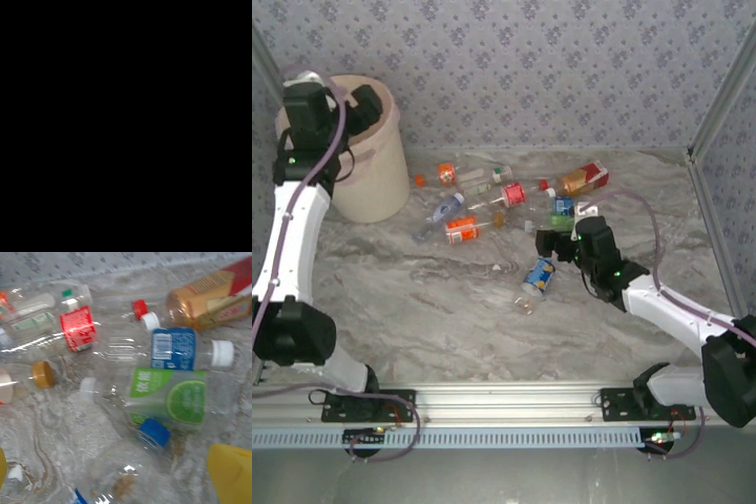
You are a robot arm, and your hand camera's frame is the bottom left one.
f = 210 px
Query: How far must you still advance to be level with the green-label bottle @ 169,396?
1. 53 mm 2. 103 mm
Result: 2.
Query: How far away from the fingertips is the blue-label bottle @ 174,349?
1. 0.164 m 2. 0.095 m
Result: 1.
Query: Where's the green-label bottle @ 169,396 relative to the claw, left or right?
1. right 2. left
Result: 1.
